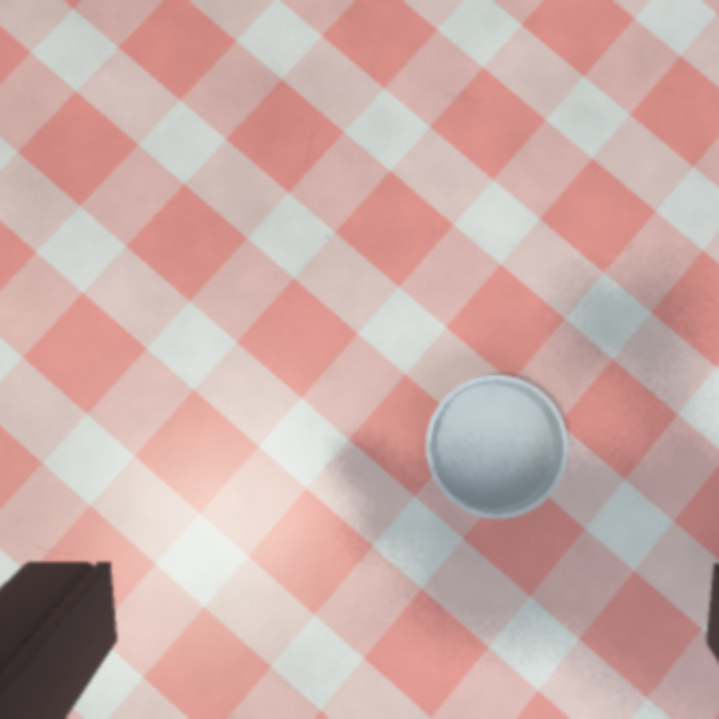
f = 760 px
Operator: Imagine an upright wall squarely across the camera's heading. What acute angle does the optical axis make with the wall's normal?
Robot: 84°
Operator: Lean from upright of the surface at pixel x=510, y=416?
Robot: 90°
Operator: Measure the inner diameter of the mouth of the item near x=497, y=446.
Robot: 4.8 centimeters
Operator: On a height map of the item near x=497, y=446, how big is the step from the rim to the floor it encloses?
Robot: 1.3 centimeters
